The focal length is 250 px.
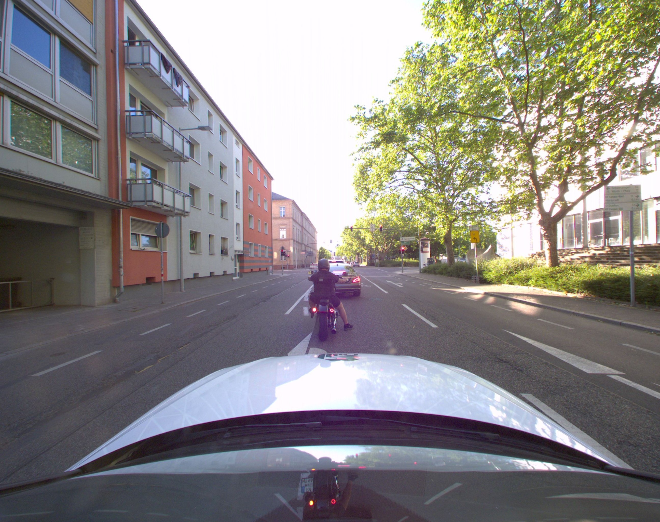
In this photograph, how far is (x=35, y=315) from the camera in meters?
7.25

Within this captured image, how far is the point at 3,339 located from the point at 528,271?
698 inches

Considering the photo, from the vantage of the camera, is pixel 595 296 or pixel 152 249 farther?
pixel 152 249

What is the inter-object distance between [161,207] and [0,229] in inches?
207

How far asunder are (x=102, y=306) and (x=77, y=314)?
1122 millimetres

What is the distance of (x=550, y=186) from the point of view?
1206 centimetres

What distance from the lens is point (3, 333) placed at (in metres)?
5.71

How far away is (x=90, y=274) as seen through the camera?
8.87 meters

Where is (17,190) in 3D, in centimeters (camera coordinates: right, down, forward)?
(-856, -185, 666)

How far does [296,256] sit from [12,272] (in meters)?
40.1

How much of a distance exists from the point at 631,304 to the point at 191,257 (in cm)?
1849

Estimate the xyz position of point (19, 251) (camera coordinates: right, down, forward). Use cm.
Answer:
(-1159, -29, 909)

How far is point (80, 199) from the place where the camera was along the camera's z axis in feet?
25.4

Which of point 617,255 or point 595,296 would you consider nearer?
point 595,296

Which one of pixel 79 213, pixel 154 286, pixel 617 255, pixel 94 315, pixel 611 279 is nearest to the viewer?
pixel 94 315

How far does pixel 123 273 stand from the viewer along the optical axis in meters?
9.62

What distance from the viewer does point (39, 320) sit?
6935 millimetres

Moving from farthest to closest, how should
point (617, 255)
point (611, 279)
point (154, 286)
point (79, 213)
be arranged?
point (617, 255) > point (154, 286) > point (79, 213) > point (611, 279)

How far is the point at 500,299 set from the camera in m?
9.65

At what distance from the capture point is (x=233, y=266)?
2003 cm

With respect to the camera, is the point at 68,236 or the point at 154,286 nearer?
the point at 68,236

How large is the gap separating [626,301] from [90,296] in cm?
1772

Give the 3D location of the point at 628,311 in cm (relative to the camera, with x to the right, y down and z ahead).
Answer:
(795, 137, 668)
